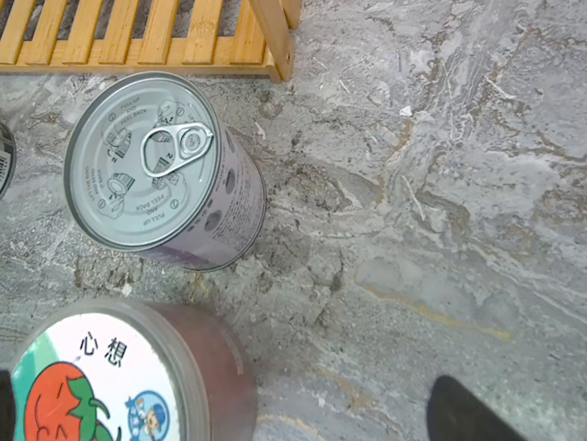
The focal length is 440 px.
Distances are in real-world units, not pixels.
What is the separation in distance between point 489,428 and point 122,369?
0.391 ft

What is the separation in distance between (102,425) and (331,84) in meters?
0.195

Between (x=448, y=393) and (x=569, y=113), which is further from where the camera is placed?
(x=569, y=113)

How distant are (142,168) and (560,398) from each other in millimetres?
197

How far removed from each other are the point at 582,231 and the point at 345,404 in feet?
0.429

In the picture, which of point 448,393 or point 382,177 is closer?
point 448,393

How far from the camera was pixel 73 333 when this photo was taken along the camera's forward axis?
0.167m

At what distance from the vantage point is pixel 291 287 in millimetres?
244

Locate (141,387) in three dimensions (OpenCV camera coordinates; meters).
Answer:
(-0.054, 0.053, 0.158)

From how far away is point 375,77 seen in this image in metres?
0.255

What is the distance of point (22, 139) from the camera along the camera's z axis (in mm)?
294

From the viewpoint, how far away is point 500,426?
0.298ft

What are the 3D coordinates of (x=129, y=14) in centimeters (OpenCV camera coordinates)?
(-11.0, -12.8, 26.8)

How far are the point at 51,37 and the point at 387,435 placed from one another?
30.0 cm

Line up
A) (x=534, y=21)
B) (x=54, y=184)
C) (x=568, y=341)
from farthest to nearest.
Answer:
1. (x=54, y=184)
2. (x=534, y=21)
3. (x=568, y=341)

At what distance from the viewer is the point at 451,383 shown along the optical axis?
0.105 metres

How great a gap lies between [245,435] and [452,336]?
10.5 cm

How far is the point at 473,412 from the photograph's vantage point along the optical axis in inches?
3.80

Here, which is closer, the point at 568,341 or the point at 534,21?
the point at 568,341

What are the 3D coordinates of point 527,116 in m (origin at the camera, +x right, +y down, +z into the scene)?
(0.114, -0.051, 0.239)

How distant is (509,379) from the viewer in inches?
8.80

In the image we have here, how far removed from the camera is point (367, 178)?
0.247m

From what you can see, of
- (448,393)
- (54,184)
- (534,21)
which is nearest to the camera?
(448,393)
